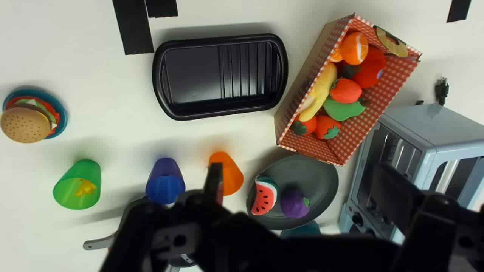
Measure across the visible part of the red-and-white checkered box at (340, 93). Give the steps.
Physical size ~ 18.7 cm
Edge pixels: (300, 70), (380, 116)
Size in pixels = sqrt((380 - 300)**2 + (116 - 70)**2) = 92 px
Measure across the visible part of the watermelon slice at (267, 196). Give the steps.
Physical size ~ 5.1 cm
Edge pixels: (256, 195), (276, 197)
Size in pixels = sqrt((276 - 256)**2 + (197 - 195)**2) = 20 px
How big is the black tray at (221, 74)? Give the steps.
Physical size ~ 25.4 cm
Edge pixels: (153, 82), (287, 72)
Size in pixels = sqrt((287 - 153)**2 + (82 - 72)**2) = 134 px
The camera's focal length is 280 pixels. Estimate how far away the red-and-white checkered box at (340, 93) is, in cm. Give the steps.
Depth = focal length * physical size / size in pixels = 280 * 18.7 / 92 = 56.9 cm
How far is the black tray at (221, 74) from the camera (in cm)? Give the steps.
Depth = focal length * physical size / size in pixels = 280 * 25.4 / 134 = 53.1 cm
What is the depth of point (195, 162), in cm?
63.5
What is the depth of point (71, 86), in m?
0.496
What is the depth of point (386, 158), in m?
0.628
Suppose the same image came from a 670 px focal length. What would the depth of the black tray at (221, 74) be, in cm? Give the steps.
Depth = focal length * physical size / size in pixels = 670 * 25.4 / 134 = 127.0 cm
